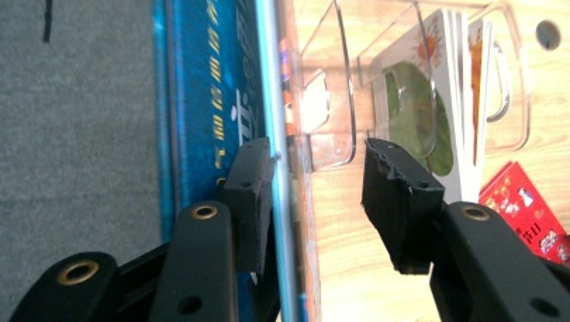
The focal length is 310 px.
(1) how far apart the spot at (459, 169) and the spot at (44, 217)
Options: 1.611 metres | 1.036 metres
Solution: 1.036 metres
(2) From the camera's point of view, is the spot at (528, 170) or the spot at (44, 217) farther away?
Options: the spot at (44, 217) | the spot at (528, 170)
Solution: the spot at (44, 217)
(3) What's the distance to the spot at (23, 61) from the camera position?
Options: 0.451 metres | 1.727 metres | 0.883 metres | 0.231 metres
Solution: 0.883 metres
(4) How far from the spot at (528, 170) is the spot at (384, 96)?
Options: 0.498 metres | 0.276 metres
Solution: 0.276 metres
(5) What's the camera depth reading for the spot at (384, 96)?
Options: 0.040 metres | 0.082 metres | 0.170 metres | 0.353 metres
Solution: 0.353 metres
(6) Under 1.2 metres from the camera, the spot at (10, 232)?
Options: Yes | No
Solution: Yes
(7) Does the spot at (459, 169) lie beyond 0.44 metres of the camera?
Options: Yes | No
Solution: No
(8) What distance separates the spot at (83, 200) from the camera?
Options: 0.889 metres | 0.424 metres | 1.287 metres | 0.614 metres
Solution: 0.889 metres
